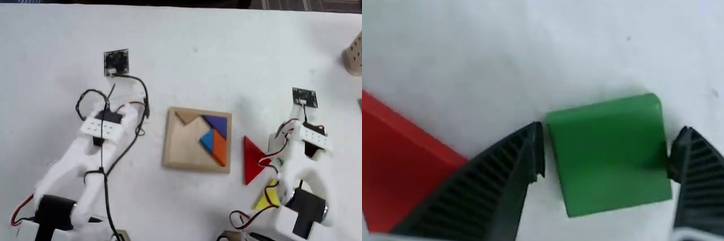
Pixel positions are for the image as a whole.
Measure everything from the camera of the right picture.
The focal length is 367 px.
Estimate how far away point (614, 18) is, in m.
0.115
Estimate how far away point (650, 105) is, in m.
0.112
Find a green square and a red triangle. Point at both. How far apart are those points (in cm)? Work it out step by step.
Green square: at (610, 154), depth: about 11.6 cm
Red triangle: at (381, 146), depth: about 11.5 cm
Difference across the image: about 7.1 cm
Depth difference = 11.6 - 11.5 = 0.1 cm
Distance = sqrt(difference across the image^2 + depth difference^2) = sqrt(7.1^2 + 0.1^2) = 7.1 cm
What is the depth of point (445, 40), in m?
0.116
